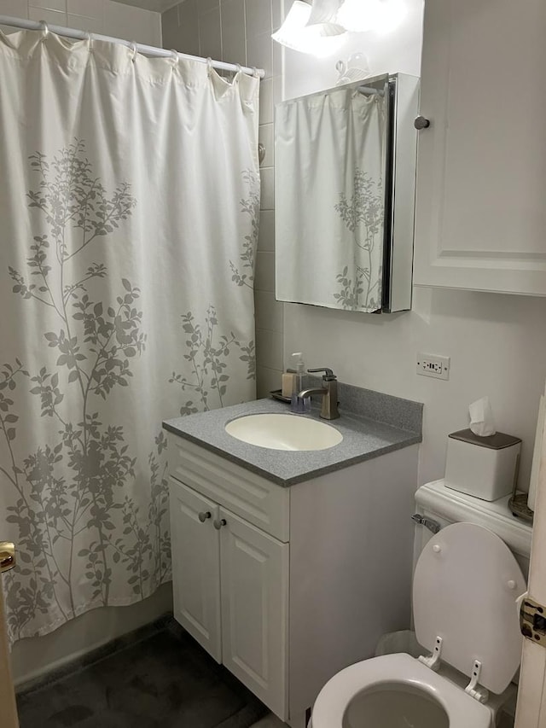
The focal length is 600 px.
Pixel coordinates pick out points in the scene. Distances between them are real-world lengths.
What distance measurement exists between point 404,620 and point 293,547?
606 mm

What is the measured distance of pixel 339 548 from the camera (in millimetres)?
1681

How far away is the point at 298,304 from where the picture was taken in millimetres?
2174

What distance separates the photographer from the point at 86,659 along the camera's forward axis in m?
2.12

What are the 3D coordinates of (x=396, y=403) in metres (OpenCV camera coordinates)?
(0.38, 0.12, 1.88)

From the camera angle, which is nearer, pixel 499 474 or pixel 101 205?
pixel 499 474

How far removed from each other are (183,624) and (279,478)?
0.90 m

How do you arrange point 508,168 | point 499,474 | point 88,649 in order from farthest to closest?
point 88,649
point 499,474
point 508,168

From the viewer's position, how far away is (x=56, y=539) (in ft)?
6.54

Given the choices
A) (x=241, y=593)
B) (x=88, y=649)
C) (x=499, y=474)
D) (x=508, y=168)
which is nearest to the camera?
(x=508, y=168)

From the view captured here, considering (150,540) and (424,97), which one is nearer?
(424,97)

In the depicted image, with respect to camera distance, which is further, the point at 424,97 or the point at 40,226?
the point at 40,226

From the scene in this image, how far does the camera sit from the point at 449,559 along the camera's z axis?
59.0 inches

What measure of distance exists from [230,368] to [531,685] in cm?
151

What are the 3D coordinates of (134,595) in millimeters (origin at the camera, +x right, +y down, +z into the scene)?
(-503, 839, 2184)

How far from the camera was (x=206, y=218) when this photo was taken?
2137 mm

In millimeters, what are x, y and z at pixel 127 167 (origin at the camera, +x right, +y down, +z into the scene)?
(-465, -627, 1924)

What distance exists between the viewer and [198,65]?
203 centimetres

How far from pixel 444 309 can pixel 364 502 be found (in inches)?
23.2

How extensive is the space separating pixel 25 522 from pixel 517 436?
150cm

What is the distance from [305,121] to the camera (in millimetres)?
1957

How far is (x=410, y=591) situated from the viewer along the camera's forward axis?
1906 millimetres

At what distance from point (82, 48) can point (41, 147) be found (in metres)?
0.33
